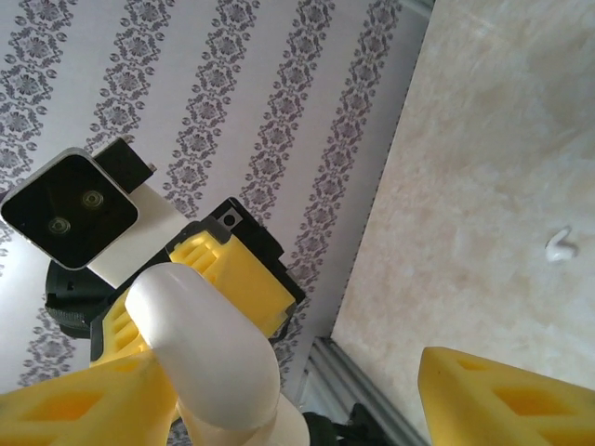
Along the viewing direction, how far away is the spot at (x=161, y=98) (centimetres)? 63.1 centimetres
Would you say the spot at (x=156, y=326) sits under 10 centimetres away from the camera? Yes
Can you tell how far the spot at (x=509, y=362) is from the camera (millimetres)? 355 millimetres
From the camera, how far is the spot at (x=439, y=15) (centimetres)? 65.6 centimetres
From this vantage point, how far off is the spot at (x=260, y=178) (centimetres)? 70.0 centimetres
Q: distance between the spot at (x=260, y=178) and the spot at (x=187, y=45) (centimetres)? 26.5 centimetres
